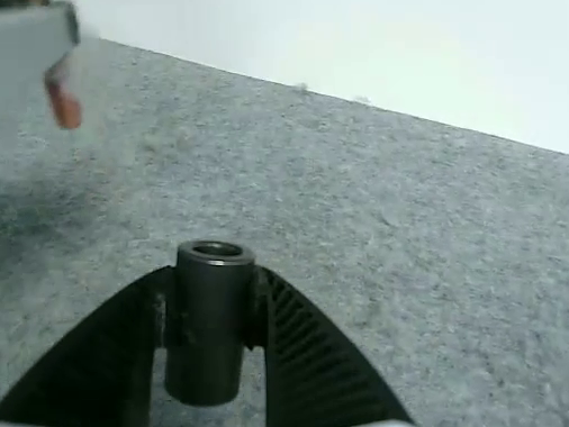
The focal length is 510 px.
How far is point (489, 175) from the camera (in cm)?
37.8
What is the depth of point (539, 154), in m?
0.404
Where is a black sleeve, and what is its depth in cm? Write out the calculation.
Pixel: (208, 320)
Edges: (200, 406), (216, 241)
Size in pixels = sqrt((216 - 200)^2 + (406 - 241)^2) = 166 px
Actual size ≈ 4.1 cm
Depth = focal length * actual size / size in pixels = 510 * 4.1 / 166 = 12.6 cm
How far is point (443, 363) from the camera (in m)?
0.242
